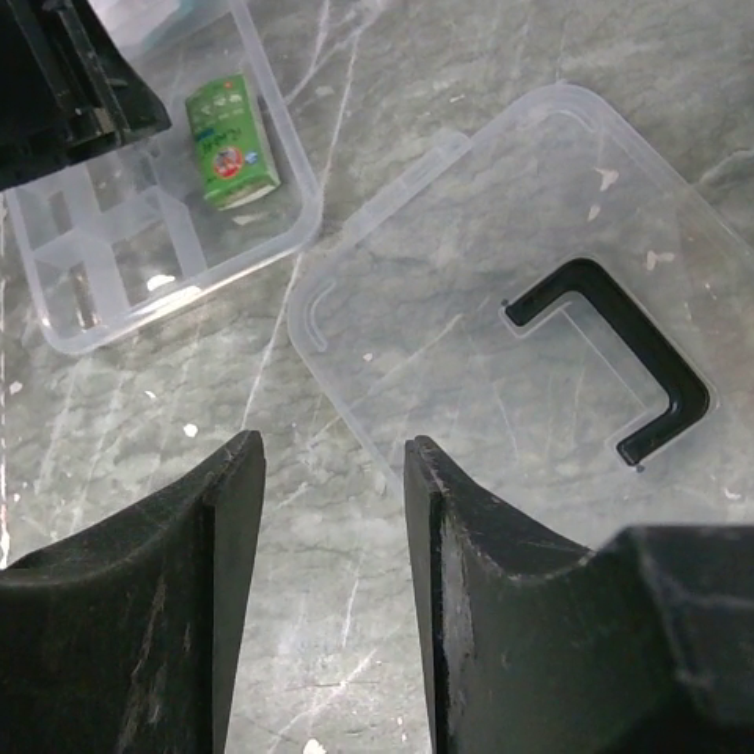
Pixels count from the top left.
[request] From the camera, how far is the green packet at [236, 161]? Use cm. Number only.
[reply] 29.0
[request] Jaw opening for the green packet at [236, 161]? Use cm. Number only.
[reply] 3.5
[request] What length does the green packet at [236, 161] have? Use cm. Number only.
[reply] 6.0
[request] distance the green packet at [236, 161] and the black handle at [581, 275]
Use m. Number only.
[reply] 0.165
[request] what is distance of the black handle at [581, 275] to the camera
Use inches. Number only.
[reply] 9.7
